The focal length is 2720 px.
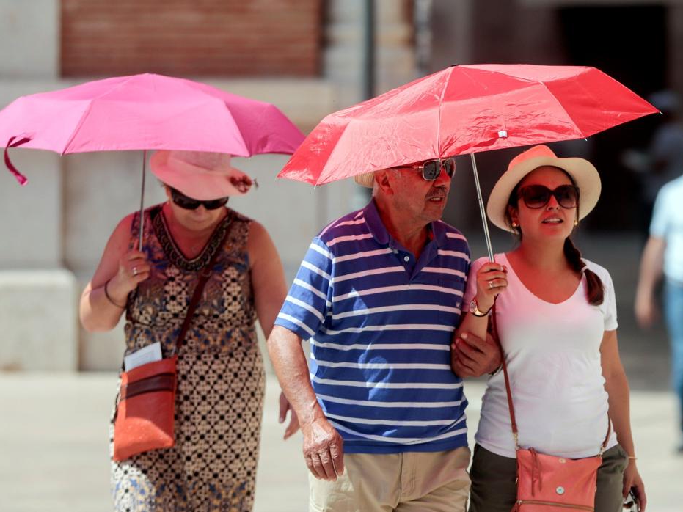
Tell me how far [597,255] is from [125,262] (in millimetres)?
31493

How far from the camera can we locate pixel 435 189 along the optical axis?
7.61m

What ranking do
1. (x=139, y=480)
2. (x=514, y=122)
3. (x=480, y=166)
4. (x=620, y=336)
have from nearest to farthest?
(x=514, y=122) → (x=139, y=480) → (x=620, y=336) → (x=480, y=166)

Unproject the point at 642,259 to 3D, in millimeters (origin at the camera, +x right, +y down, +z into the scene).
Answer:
(4045, 44, 36470)

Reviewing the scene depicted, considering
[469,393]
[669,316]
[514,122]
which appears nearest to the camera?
[514,122]

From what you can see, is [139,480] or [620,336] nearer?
[139,480]

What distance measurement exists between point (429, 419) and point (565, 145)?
115ft

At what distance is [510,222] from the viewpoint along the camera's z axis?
8274 millimetres

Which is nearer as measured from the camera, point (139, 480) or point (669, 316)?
point (139, 480)

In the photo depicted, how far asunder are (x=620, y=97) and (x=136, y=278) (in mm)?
1709

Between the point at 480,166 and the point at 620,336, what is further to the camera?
the point at 480,166

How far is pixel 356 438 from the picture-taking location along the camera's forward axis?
25.0 feet

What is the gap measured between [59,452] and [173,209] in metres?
7.48

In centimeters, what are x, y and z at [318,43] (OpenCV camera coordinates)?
(-18, -167, 2138)

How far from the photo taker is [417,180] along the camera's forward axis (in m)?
7.64

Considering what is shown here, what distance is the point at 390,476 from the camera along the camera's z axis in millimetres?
7628

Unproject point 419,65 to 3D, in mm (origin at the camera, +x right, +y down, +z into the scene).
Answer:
(728, -1782, 25413)

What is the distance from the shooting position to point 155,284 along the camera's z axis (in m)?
8.58

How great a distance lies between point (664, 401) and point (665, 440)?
2.77 metres

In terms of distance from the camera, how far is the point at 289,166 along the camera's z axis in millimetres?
7683

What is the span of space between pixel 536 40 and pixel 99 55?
95.8 ft

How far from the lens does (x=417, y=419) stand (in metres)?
7.62

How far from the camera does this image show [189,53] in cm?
2124
